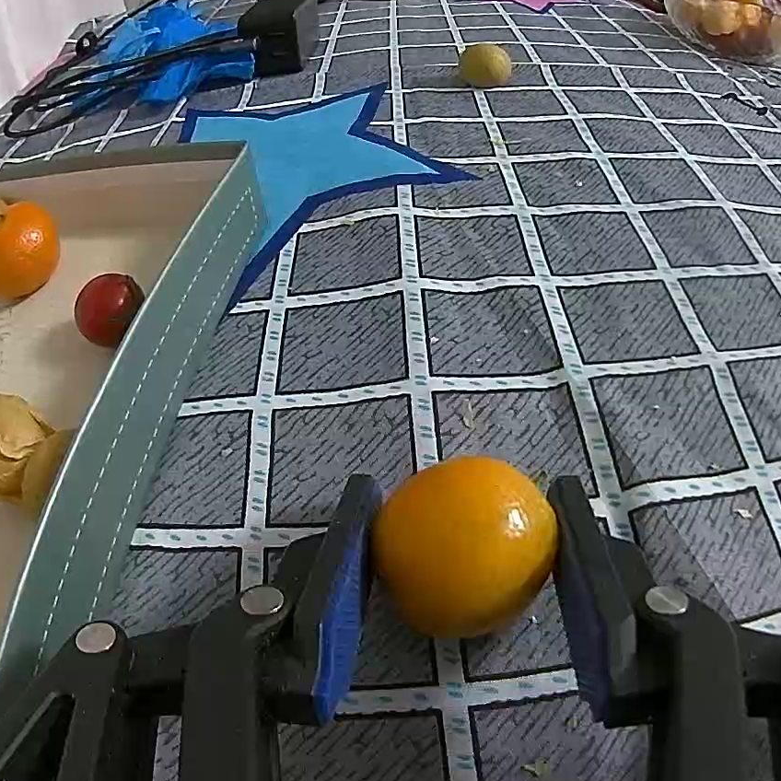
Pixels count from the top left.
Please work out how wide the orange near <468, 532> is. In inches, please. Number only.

1.3

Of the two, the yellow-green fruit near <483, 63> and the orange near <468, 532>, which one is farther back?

yellow-green fruit

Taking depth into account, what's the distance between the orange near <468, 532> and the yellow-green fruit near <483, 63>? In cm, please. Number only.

25.0

